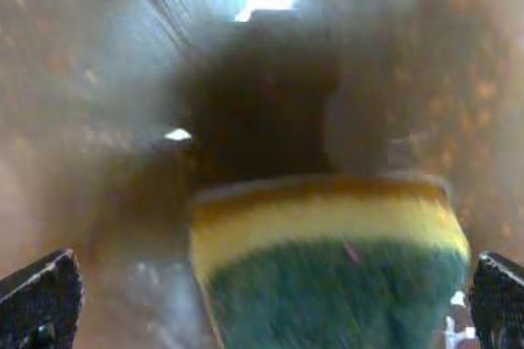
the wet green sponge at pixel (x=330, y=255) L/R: Right.
